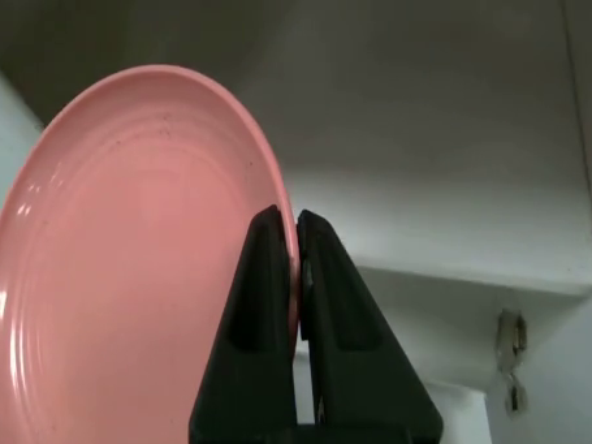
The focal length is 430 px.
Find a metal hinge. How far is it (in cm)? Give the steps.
Position in the image: (513, 333)
Edges: (511, 311), (511, 416)
Apparent size = 416 − 311 = 105 px
Physical size ≈ 10.1 cm
Depth = focal length × physical size ÷ apparent size = 430 × 10.1 ÷ 105 = 41.4 cm
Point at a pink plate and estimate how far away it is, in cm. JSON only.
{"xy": [148, 180], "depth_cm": 16.6}
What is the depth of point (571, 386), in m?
0.300
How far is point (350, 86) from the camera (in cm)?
40.5
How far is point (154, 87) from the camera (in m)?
0.154
